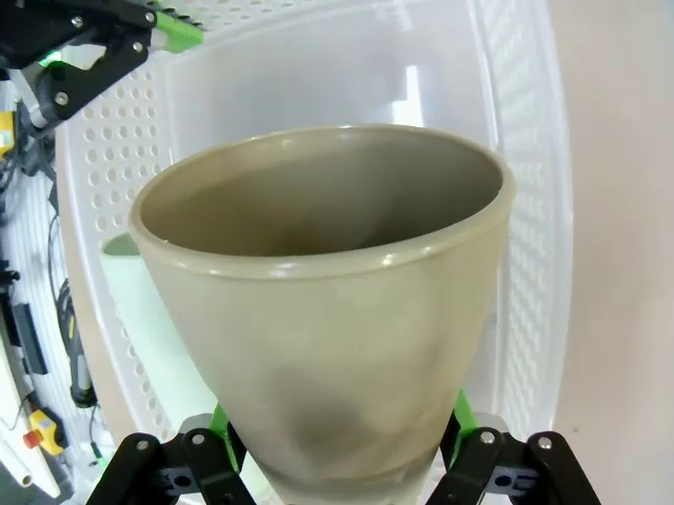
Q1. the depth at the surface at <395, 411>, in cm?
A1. Estimated at 7.6 centimetres.

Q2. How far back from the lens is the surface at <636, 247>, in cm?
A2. The depth is 16.2 centimetres.

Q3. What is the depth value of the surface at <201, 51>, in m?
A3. The surface at <201, 51> sits about 0.211 metres away.

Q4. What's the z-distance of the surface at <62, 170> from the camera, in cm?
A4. It's about 28.1 centimetres away.

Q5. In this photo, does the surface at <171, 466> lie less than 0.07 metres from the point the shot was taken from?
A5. no

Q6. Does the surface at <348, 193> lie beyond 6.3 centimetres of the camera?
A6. yes

